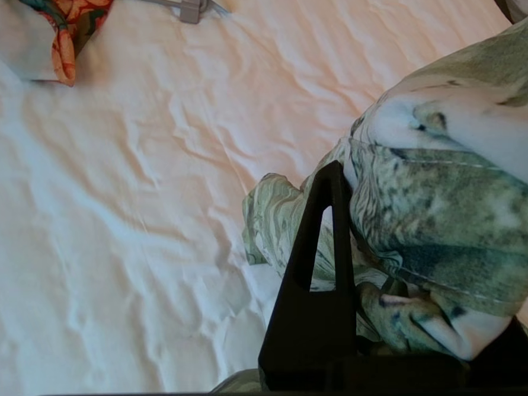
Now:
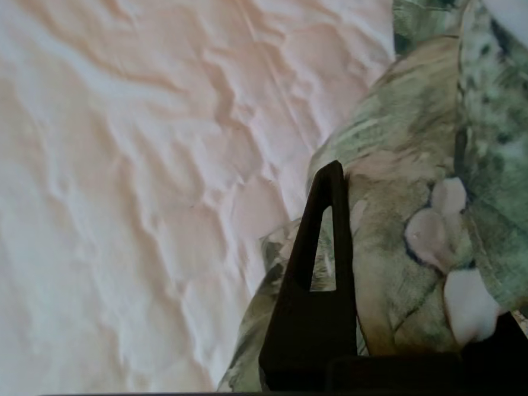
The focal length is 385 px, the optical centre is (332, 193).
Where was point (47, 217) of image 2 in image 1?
[62, 348]
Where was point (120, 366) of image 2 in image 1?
out of view
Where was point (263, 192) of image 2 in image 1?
[251, 323]
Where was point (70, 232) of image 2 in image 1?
[82, 361]
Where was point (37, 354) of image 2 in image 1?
out of view
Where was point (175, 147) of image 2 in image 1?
[181, 286]
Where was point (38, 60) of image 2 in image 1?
[72, 212]
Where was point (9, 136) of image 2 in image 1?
[37, 275]
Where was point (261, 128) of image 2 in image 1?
[251, 271]
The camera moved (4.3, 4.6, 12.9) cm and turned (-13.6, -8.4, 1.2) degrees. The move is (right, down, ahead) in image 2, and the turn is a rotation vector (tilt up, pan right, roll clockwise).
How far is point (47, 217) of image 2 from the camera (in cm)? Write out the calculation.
Match in image 1: (62, 348)
Lens distortion: small
With the camera's turn undone = (62, 348) rotated by (13.6, 8.4, -1.2) degrees = (154, 245)
Disparity in x = 154 - 47 = 107 px
Pixels from centre = 154 - 332 = -178 px
Depth = (focal length * move right - pixels from centre * move ahead) / disparity = (385 * 4.3 - (-178) * 12.9) / 107 = (1655.5 - (-2296.2)) / 107 = 3951.7 / 107 = 36.9 cm
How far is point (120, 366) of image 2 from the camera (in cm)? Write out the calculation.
Match in image 1: out of view, so can't triangulate
Depth by eye: about 35.8 cm
